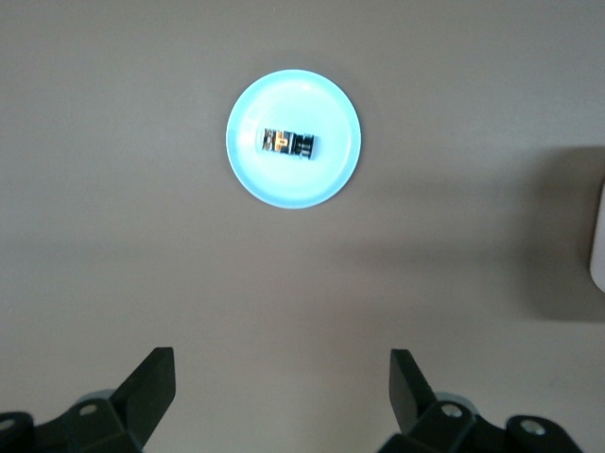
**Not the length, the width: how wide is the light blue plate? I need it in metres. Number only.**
0.185

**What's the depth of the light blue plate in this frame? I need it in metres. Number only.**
0.500

